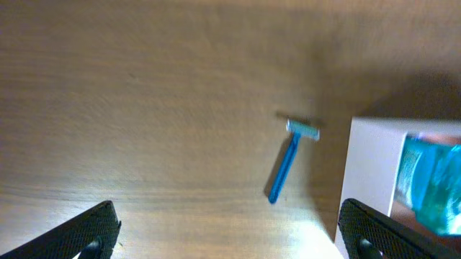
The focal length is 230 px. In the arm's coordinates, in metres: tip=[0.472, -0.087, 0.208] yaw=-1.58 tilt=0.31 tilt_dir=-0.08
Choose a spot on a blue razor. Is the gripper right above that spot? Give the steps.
Blue razor: pixel (303, 130)
Going straight down, the gripper lands at: (226, 130)
Error right in the picture ≈ 0.096 m
Error up in the picture ≈ 0.004 m
Picture right, in the arm's axes = (cos(yaw), sin(yaw)) = (cos(-1.58), sin(-1.58)) = (-0.009, -1.000)
Picture up, in the arm's axes = (-sin(yaw), cos(yaw)) = (1.000, -0.009)
Move = error right × picture right + error up × picture up = 0.096 × (-0.009, -1.000) + 0.004 × (1.000, -0.009) = (0.003, -0.096) m
Goal = tip + move = (0.472, -0.087) + (0.003, -0.096) = (0.475, -0.183) m
Distance to move = √(0.003² + (-0.096)²) = 0.096 m
Lined up (within 0.02 m)? 0.096 ≥ 0.02, so no
